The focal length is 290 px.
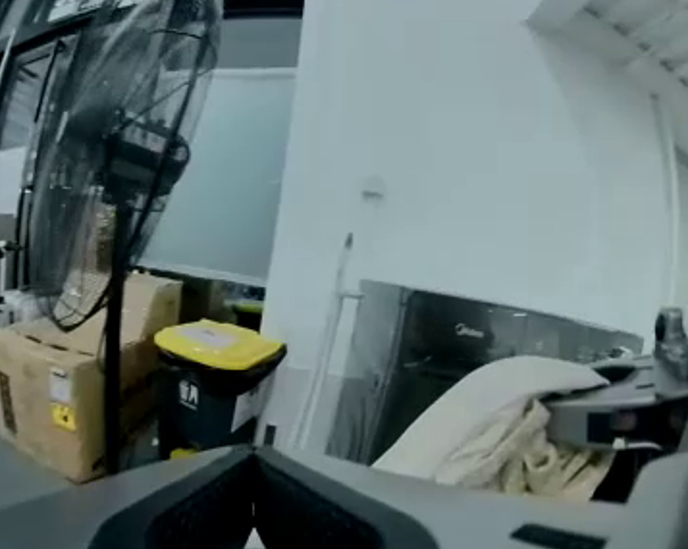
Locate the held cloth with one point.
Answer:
(503, 417)

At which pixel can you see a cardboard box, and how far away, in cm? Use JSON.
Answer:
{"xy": [58, 392], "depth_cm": 53.8}

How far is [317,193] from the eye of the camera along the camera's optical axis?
3.952 feet

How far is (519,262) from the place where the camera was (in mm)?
1304

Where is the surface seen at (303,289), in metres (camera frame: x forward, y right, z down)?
(1.190, -0.162, 0.063)

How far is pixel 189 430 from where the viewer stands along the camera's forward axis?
2.816ft

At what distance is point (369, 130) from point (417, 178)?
0.930 ft

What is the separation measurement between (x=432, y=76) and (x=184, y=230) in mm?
1484

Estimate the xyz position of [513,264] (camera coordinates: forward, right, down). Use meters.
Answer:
(1.301, 0.754, -0.050)

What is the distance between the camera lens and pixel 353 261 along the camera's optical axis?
48.01 inches

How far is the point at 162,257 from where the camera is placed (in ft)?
4.78

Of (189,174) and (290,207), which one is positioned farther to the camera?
(189,174)

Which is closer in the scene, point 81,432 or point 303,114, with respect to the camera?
point 81,432

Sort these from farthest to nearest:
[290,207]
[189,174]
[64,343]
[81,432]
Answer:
[189,174] > [290,207] > [64,343] > [81,432]

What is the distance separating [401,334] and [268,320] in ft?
2.63

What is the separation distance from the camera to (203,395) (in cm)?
83.7

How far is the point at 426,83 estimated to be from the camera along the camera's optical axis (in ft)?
4.12

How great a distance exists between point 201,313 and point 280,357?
897mm

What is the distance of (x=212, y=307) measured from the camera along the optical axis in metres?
1.74
